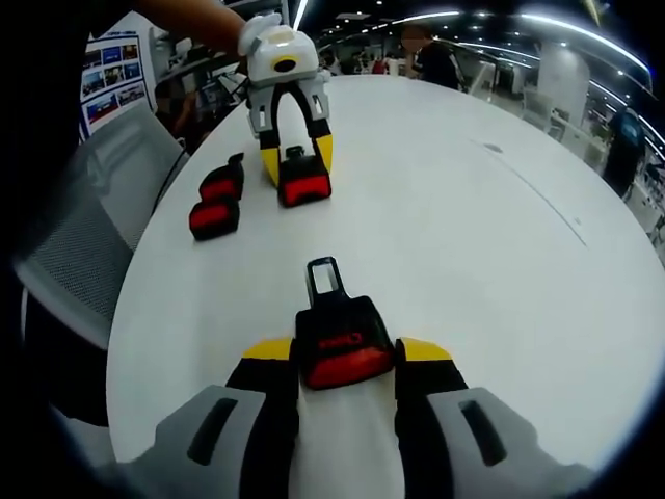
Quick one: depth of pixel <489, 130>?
40.9 cm

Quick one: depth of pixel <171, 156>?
34.4 cm

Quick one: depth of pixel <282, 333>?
13.5 cm

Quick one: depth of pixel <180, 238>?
20.9 cm

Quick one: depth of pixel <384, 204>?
21.6 cm

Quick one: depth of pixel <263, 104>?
20.8 cm

